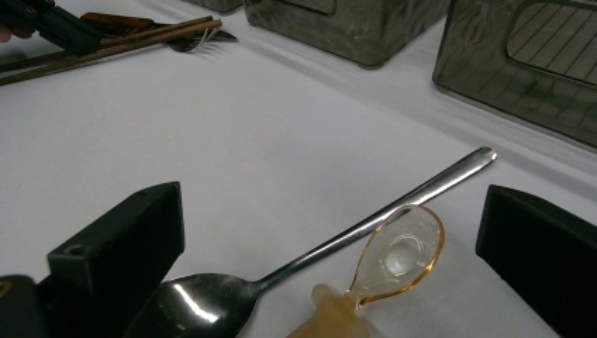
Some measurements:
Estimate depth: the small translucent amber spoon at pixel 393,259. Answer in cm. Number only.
12.9
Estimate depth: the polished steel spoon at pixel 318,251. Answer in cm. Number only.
13.8
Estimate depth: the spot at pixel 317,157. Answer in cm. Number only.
17.4
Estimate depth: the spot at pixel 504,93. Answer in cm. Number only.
16.7
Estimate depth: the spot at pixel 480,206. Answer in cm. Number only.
14.1
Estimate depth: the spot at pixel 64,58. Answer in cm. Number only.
29.1
